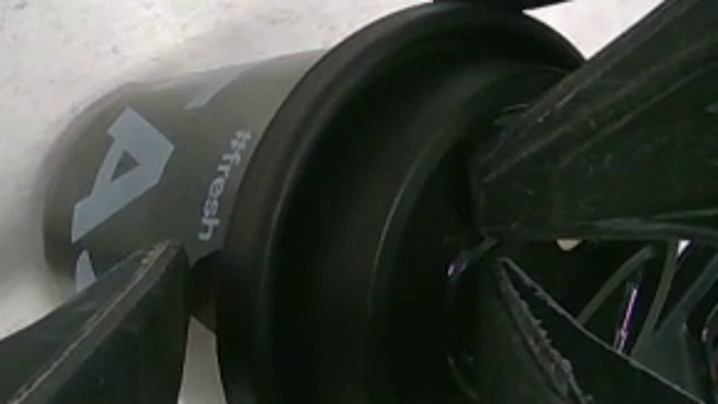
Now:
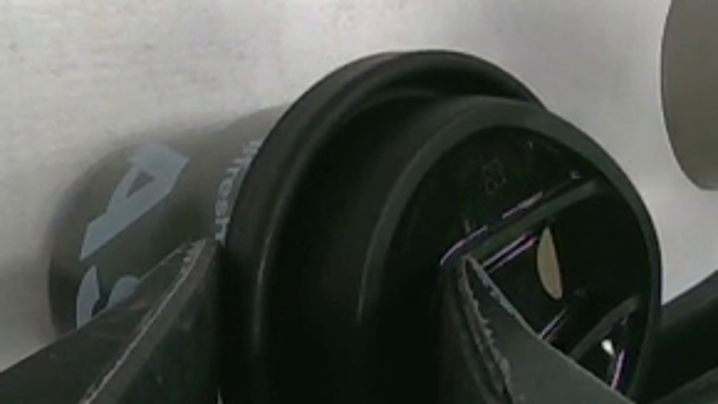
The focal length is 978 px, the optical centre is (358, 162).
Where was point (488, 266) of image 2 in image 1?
moved
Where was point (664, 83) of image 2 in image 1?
out of view
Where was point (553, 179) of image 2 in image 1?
moved
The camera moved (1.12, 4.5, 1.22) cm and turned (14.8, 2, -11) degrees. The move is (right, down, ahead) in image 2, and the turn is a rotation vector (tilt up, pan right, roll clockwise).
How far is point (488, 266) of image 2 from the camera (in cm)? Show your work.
Match in image 1: it moved, so can't triangulate
Depth by eye ≈ 15.6 cm
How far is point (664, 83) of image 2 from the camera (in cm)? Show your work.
Match in image 1: out of view, so can't triangulate
Depth by eye ≈ 42.5 cm
